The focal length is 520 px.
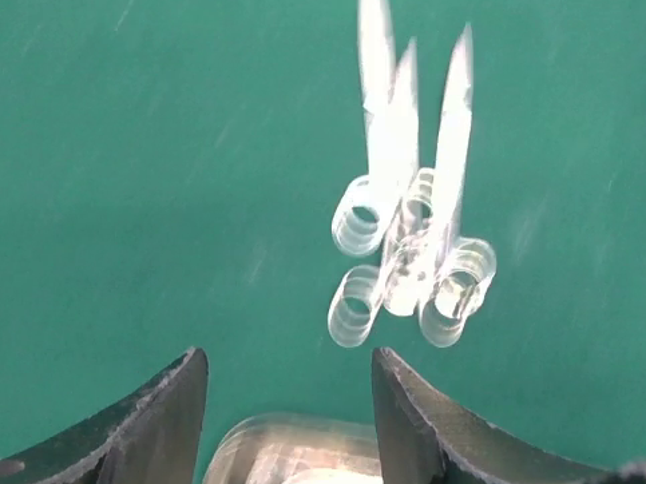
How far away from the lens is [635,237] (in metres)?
0.273

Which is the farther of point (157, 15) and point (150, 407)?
point (157, 15)

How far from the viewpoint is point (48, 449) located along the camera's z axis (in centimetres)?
7.9

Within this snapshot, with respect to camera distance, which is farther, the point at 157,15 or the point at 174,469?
the point at 157,15

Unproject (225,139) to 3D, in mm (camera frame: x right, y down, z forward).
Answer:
(-49, -51, 262)

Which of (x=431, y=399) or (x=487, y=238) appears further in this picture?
(x=487, y=238)

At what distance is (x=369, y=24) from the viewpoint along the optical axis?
259 mm

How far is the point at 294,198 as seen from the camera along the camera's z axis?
265 mm

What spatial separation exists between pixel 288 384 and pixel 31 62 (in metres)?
0.206

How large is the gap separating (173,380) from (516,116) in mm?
221

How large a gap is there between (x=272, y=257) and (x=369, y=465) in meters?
0.126

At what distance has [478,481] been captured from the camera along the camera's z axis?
0.059 m

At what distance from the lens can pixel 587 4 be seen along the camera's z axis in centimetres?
26.2

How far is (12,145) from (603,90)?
0.297 metres

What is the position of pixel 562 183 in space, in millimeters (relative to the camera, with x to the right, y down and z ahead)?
(123, -30, 269)

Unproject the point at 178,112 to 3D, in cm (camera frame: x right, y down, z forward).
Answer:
(-7.1, -6.3, 26.0)

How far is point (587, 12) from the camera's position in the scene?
262 millimetres

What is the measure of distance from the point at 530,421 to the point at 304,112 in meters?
0.204

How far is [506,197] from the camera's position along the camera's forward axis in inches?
10.58

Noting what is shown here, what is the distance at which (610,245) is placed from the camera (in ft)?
0.894

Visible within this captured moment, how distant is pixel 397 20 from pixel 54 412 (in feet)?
0.877
